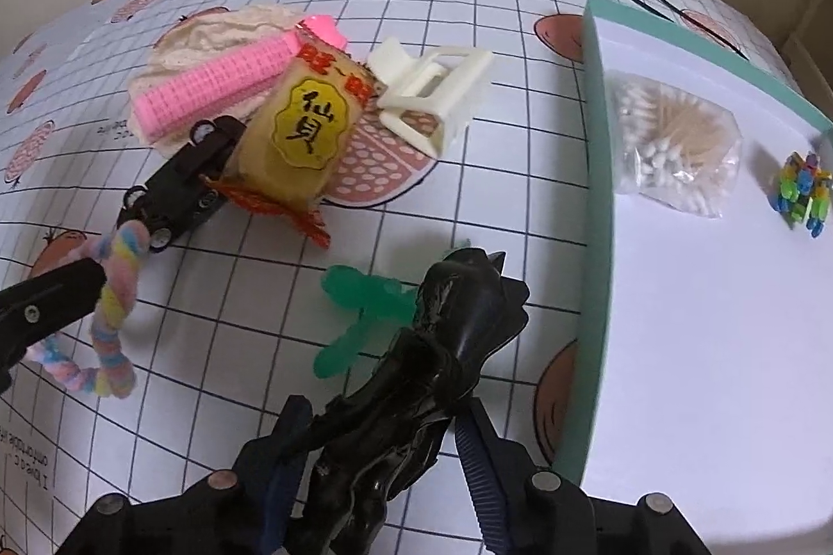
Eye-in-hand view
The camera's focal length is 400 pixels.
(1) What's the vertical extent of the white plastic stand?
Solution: 3.1 centimeters.
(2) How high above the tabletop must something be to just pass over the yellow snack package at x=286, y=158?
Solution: 4.2 centimeters.
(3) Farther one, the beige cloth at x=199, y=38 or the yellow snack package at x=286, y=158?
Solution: The beige cloth.
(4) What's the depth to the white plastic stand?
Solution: 13.9 centimeters.
